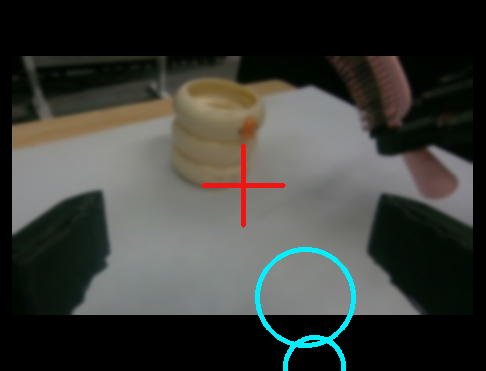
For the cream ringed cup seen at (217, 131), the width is 9.5 cm.
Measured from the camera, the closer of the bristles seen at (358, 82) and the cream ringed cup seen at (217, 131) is the bristles.
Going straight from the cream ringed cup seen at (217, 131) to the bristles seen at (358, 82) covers 12.8 cm.
